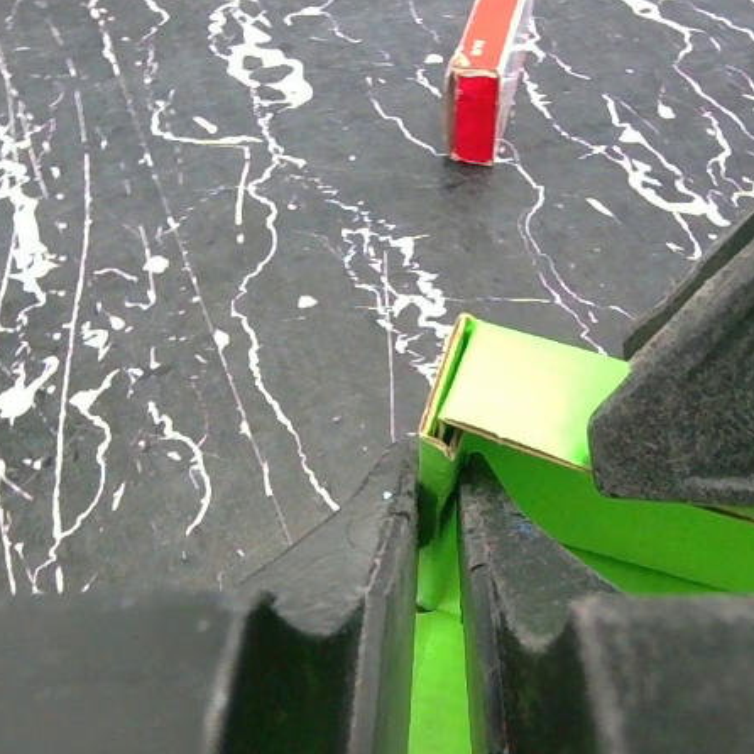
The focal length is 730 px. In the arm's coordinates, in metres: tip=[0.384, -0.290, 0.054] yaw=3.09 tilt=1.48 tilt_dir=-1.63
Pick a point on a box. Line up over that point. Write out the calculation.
Box: pixel (486, 66)
Spot straight below the gripper: (438, 469)
Offset right in the picture ≈ 0.013 m
Offset up in the picture ≈ 0.133 m
Picture right, in the arm's axes = (cos(yaw), sin(yaw)) = (cos(3.09), sin(3.09)) = (-0.999, 0.052)
Picture up, in the arm's axes = (-sin(yaw), cos(yaw)) = (-0.052, -0.999)
Move = offset right × picture right + offset up × picture up = 0.013 × (-0.999, 0.052) + 0.133 × (-0.052, -0.999) = (-0.020, -0.132) m
New position = tip + move = (0.384, -0.290) + (-0.020, -0.132) = (0.364, -0.422) m
Length of the move = √((-0.020)² + (-0.132)²) = 0.134 m
Lined up to begin with (within 0.02 m)? 0.134 ≥ 0.02, so no
